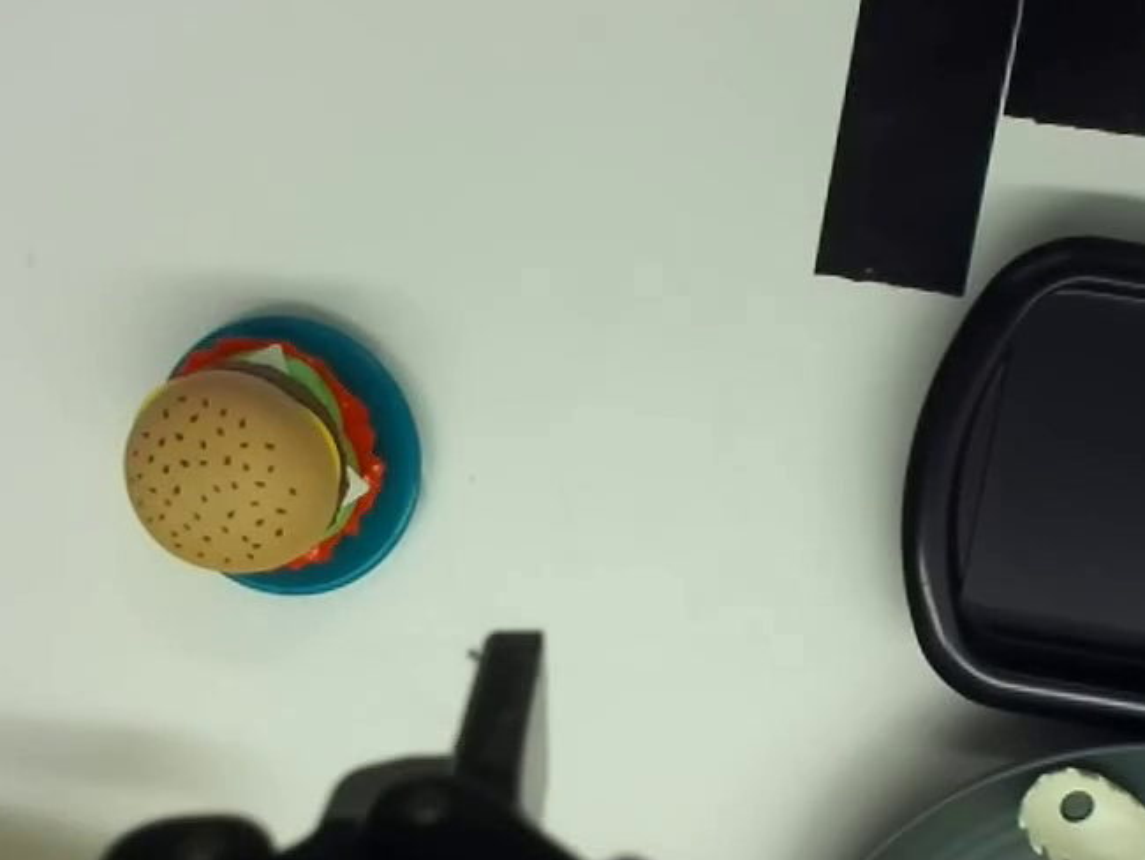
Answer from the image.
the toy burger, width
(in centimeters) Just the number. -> 9.5
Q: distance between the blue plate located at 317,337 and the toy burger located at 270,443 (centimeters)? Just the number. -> 6.7
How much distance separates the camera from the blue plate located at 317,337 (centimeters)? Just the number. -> 45.1
